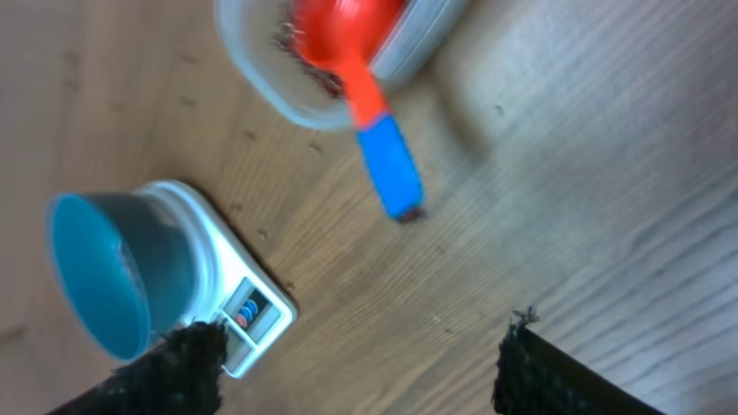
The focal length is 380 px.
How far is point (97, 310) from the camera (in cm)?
39.6
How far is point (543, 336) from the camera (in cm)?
24.6
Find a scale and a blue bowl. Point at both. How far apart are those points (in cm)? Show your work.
Scale: at (239, 299), depth: about 36.9 cm
Blue bowl: at (147, 288), depth: about 30.7 cm
Difference in the image plane: about 6.1 cm
Depth difference = 36.9 - 30.7 = 6.2 cm
Total distance = sqrt(difference in the image plane^2 + depth difference^2) = sqrt(6.1^2 + 6.2^2) = 8.7 cm
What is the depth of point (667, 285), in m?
0.203
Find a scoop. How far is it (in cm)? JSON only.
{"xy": [341, 27], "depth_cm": 21.8}
